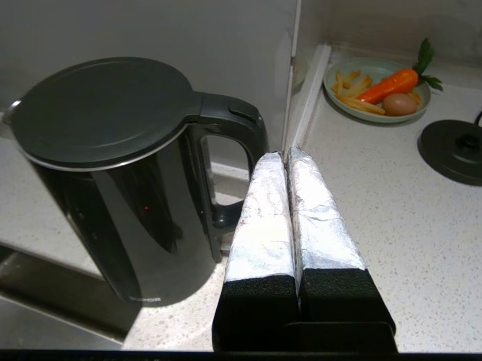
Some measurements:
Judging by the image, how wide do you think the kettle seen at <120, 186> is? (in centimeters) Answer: 15.9 cm.
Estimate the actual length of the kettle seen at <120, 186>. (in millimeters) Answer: 228 mm.
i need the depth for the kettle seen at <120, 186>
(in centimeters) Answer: 22.5 cm.
